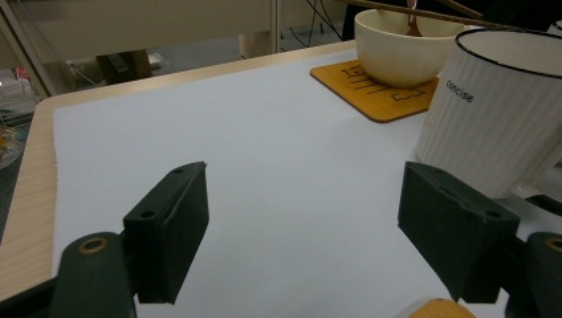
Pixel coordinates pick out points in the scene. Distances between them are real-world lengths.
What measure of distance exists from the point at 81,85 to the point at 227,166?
1.954 meters

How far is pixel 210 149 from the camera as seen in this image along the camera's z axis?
252 millimetres

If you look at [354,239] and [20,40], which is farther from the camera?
[20,40]

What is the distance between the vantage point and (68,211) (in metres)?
0.198

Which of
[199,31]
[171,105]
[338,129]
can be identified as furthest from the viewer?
[199,31]

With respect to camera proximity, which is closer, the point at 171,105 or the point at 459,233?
the point at 459,233

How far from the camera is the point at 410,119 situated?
0.958ft

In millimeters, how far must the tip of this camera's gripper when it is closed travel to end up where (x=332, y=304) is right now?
83

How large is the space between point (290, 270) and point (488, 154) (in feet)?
0.478

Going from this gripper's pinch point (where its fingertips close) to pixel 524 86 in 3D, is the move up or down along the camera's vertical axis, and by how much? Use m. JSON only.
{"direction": "up", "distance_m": 0.045}

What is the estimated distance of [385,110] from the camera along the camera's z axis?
0.298 meters

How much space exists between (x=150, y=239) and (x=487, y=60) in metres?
0.192

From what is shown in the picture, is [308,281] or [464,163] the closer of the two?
[308,281]

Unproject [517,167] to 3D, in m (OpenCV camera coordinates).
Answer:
(0.151, 0.006, 0.180)

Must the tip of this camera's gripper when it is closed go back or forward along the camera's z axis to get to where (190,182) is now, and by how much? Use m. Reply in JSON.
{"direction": "back", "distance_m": 0.028}

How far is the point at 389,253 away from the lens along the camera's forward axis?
0.175 meters

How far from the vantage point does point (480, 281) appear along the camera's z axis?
2.77 inches

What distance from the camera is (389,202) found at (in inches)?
8.14

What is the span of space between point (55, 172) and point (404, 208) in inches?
11.33

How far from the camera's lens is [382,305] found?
151 mm

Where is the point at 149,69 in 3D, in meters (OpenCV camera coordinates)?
(-0.848, -0.582, 1.862)

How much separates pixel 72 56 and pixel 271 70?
141.0 centimetres

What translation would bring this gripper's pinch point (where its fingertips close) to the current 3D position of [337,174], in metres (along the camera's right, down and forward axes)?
(0.036, 0.006, 0.116)

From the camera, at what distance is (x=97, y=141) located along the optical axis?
25.9 centimetres

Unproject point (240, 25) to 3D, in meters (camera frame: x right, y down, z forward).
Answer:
(-0.217, -0.750, 1.612)

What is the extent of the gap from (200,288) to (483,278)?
0.444ft

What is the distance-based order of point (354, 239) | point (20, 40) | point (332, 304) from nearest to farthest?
point (332, 304)
point (354, 239)
point (20, 40)
